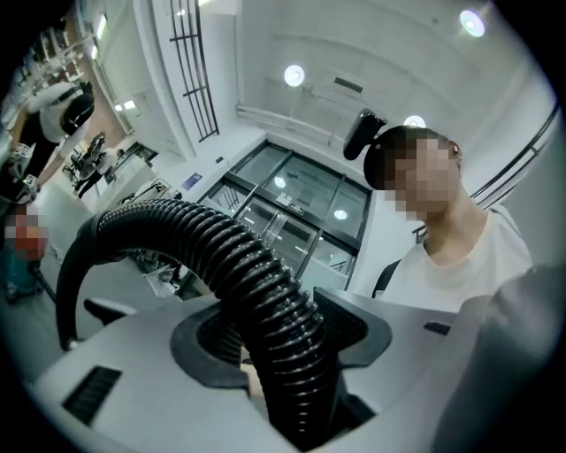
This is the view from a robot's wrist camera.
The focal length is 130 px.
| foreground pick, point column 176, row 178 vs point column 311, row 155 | point column 176, row 178 |
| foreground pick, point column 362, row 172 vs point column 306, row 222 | point column 306, row 222 |
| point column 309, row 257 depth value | 2.5 m |
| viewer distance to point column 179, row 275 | 2.2 m |
